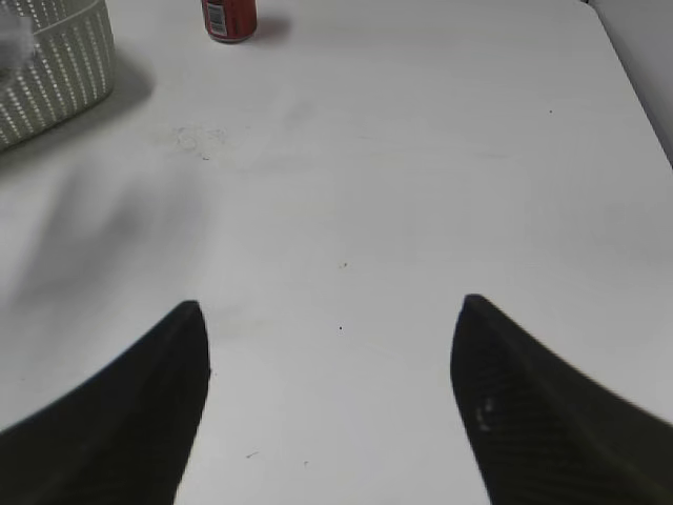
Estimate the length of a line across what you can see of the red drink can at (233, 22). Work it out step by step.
Real span ≈ 5.5 cm
Opposite edges: (204, 22), (257, 22)
Span in the image = 257 − 204 = 53 px
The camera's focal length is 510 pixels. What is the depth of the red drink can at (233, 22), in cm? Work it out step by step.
Distance = focal length × real span ÷ span in the image = 510 × 5.5 ÷ 53 = 52.9 cm
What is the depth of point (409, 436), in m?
0.312
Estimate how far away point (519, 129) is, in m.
0.486
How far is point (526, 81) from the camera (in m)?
0.533
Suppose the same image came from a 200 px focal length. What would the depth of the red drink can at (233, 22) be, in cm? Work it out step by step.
Distance = focal length × real span ÷ span in the image = 200 × 5.5 ÷ 53 = 20.8 cm
